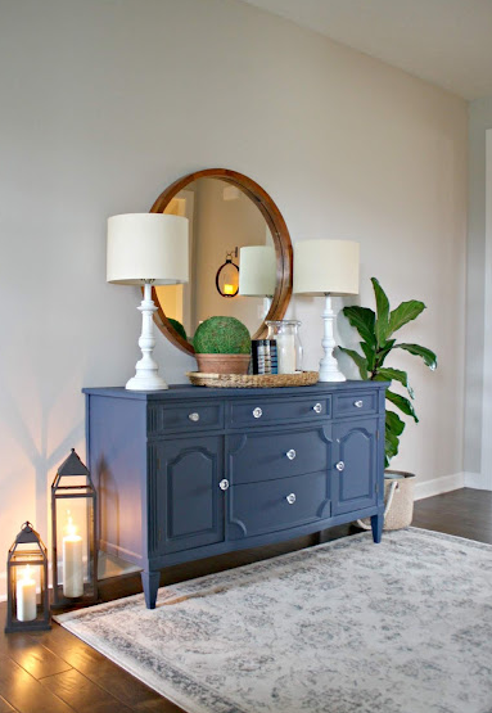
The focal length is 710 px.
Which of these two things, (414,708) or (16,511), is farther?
(16,511)

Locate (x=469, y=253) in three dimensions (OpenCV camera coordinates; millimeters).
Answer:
(1689, -777, 5342)

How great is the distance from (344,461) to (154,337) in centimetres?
112

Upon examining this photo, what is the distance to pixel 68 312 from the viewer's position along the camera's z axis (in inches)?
119

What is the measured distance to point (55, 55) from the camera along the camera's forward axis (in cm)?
296

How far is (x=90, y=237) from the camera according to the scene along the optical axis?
3.09 m

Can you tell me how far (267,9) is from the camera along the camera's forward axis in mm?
3786

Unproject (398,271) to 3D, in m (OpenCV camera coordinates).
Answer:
(1.02, -0.56, 4.70)

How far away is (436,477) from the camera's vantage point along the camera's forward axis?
199 inches

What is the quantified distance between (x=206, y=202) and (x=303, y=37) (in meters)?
1.30

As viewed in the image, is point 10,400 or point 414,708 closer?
point 414,708

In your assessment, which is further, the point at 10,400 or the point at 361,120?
the point at 361,120

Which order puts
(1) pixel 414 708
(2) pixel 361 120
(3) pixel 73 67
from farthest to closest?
(2) pixel 361 120 > (3) pixel 73 67 > (1) pixel 414 708

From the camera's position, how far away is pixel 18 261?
286cm

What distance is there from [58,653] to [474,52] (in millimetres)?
4109

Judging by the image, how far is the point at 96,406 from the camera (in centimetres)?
297

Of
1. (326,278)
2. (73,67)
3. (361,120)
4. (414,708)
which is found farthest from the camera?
(361,120)

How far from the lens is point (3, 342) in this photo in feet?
9.26

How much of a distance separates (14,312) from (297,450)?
1373 millimetres

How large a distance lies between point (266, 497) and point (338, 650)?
33.7 inches

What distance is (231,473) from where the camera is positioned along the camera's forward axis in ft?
9.72

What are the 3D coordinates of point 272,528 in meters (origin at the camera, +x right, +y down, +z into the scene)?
(0.12, 0.76, 3.12)

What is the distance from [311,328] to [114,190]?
144 cm
